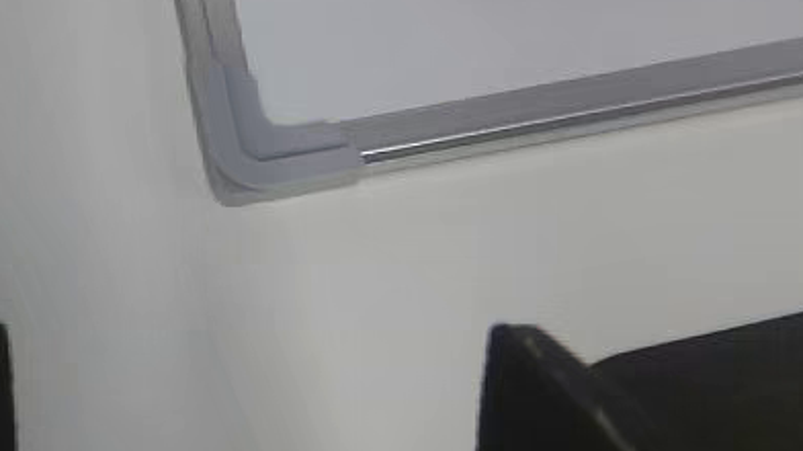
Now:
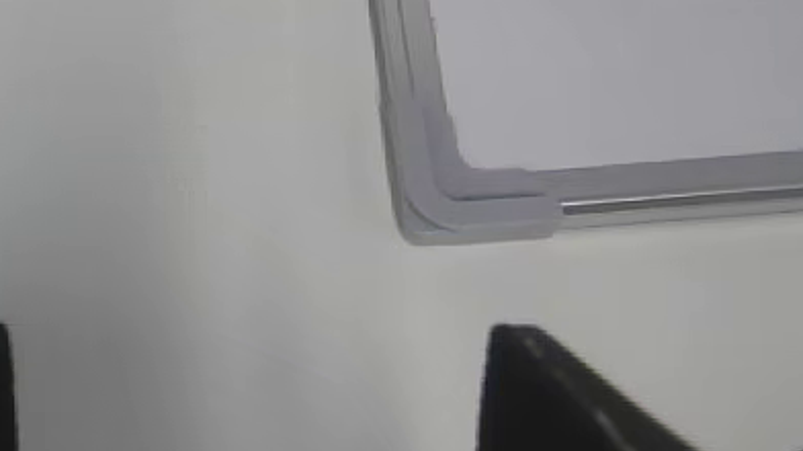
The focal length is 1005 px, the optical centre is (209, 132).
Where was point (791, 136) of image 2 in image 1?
[569, 65]
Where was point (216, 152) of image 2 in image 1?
[21, 132]
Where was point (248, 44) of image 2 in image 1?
[46, 14]
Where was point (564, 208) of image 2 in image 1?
[365, 156]
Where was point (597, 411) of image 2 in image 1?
on the gripper
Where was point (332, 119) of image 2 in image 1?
[137, 87]
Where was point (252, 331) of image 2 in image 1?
[72, 311]
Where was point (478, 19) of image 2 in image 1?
out of view
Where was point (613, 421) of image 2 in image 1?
on the gripper
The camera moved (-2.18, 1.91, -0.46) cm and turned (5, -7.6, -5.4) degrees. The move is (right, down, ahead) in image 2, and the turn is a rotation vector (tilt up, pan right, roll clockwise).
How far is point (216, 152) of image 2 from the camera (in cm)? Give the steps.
Same point in image 1: (21, 132)
Lens distortion: small
With the camera's turn undone = (21, 132) rotated by (-5, 7.6, 5.4) degrees = (153, 208)
Shift in x = 153 - 216 = -63 px
Pixels from centre = 153 - 209 = -56 px
Depth = (focal length * move right - pixels from centre * move ahead) / shift = (1005 * (-2.18) - (-56) * (-0.46)) / (-63) = (-2190.9 - 25.76) / (-63) = -2216.66 / (-63) = 35.2 cm
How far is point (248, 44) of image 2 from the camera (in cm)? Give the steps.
Same point in image 1: (46, 14)
Lens distortion: small
With the camera's turn undone = (46, 14) rotated by (-5, 7.6, 5.4) degrees = (189, 95)
Shift in x = 189 - 248 = -59 px
Pixels from centre = 189 - 209 = -20 px
Depth = (focal length * move right - pixels from centre * move ahead) / shift = (1005 * (-2.18) - (-20) * (-0.46)) / (-59) = (-2190.9 - 9.2) / (-59) = -2200.1 / (-59) = 37.3 cm
